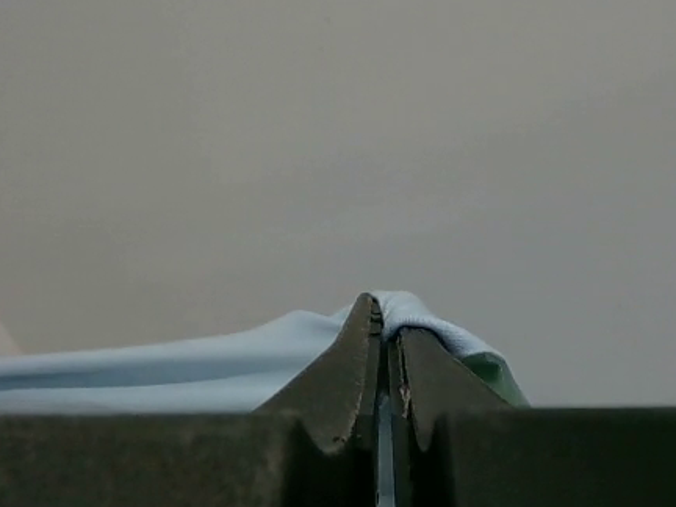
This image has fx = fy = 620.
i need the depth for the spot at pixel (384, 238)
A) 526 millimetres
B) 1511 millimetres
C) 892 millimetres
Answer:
A)
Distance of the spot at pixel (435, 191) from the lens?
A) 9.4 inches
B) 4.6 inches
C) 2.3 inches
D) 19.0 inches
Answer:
D)
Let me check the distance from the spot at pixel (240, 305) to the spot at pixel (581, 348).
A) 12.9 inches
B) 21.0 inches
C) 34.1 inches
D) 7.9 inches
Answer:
A)
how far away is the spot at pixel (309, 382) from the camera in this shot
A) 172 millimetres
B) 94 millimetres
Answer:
B)
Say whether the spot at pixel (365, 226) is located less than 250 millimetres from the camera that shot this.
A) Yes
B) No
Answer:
B)
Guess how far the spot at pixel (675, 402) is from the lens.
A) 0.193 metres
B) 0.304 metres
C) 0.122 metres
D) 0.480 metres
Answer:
D)
